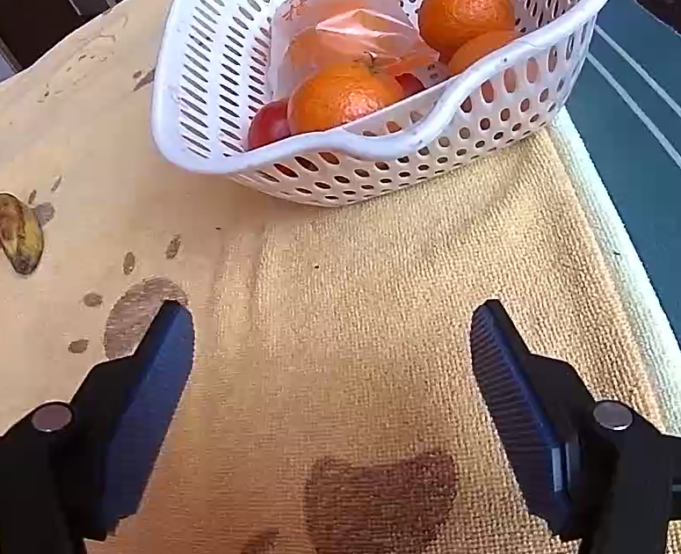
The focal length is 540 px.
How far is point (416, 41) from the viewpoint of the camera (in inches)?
7.54

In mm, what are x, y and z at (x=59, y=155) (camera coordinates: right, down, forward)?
(-206, -82, 351)

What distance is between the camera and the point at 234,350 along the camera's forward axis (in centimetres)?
18.9

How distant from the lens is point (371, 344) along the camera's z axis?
0.168 m

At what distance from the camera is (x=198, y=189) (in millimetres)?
256

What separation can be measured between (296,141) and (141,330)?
0.120m

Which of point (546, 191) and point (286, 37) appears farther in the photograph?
point (286, 37)

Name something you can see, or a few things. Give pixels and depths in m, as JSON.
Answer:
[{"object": "basket", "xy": [510, 118], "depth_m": 0.158}]

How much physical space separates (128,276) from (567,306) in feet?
0.615

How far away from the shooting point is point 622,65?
0.639 feet

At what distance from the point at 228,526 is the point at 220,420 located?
0.037 m

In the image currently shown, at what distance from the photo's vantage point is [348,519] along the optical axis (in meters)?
0.138

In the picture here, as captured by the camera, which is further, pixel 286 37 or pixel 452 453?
pixel 286 37

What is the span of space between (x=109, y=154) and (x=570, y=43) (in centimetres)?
28.5

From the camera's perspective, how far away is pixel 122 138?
1.054 ft

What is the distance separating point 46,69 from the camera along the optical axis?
0.502 m

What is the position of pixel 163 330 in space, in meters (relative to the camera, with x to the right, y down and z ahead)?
(-0.036, 0.012, 0.106)

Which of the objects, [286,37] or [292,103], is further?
[286,37]
